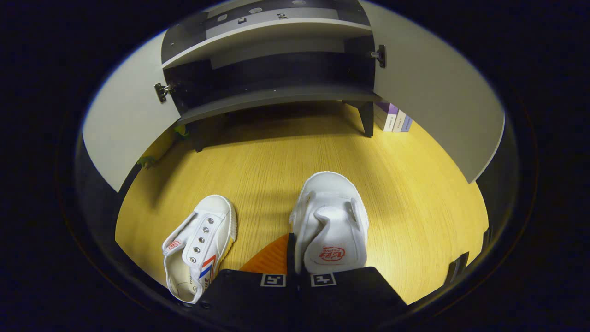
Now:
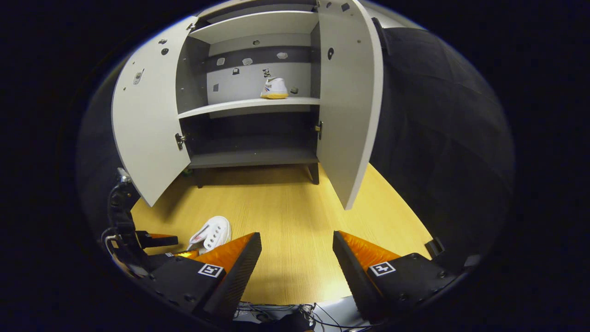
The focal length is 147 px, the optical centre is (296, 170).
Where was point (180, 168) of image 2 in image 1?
[163, 128]
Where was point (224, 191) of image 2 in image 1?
[230, 152]
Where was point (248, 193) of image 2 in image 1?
[266, 152]
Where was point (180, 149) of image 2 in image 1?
[163, 102]
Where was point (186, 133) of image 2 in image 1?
[174, 84]
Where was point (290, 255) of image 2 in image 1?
hidden
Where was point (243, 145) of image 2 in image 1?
[256, 86]
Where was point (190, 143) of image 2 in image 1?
[181, 95]
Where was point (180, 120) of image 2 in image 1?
[166, 70]
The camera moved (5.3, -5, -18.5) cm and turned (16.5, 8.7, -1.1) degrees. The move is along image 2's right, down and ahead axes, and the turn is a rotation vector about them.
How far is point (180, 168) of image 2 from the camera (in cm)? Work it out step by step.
Match in image 1: (163, 128)
Lens distortion: too large to triangulate
Depth ~ 36.9 cm
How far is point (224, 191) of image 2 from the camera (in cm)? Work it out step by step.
Match in image 1: (230, 152)
Lens distortion: too large to triangulate
Depth ~ 49.6 cm
